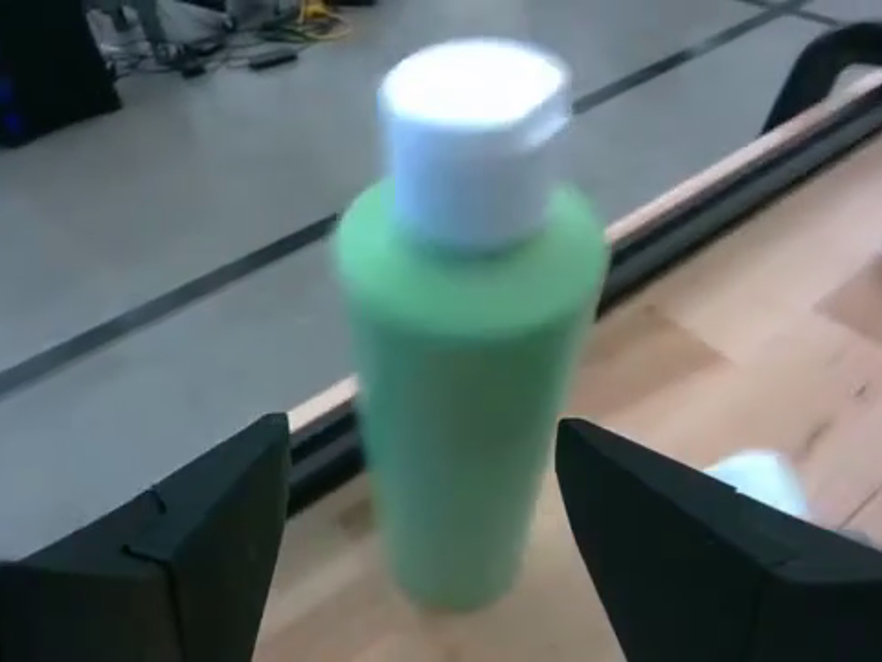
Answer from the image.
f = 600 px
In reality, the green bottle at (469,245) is 44 millimetres wide.
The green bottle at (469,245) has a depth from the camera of 96 millimetres.
